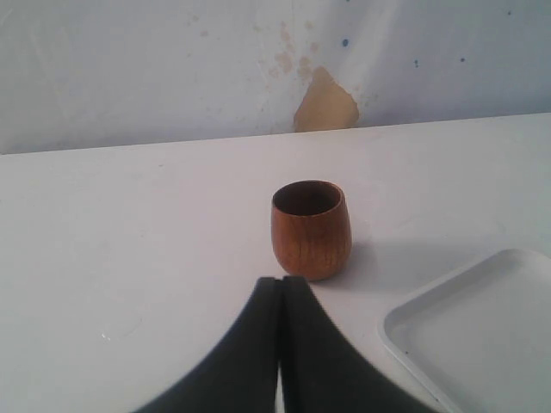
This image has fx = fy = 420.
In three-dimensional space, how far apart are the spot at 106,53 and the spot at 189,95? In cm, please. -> 14.7 cm
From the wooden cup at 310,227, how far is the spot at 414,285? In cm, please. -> 11.0 cm
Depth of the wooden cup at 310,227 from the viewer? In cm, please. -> 35.9 cm
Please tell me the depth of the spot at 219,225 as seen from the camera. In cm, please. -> 50.3 cm
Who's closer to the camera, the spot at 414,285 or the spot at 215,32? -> the spot at 414,285
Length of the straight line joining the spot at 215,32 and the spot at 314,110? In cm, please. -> 20.2 cm
